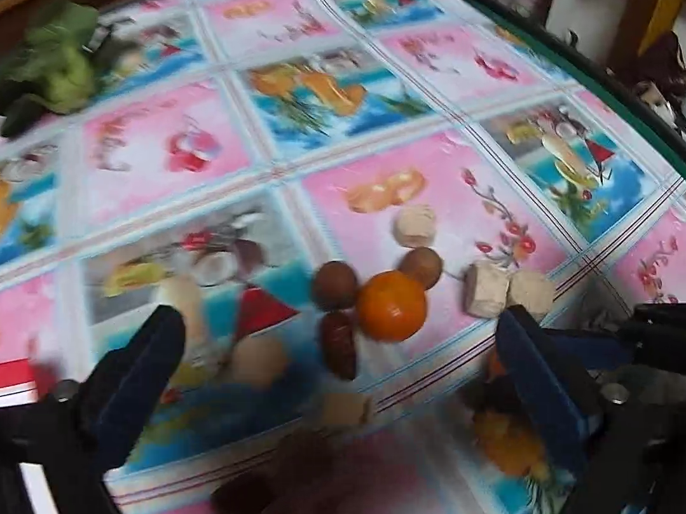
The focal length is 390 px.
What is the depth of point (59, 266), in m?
0.186
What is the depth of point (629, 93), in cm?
31.7
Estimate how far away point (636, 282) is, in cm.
18.9
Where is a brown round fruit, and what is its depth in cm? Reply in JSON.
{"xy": [422, 263], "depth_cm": 17.8}
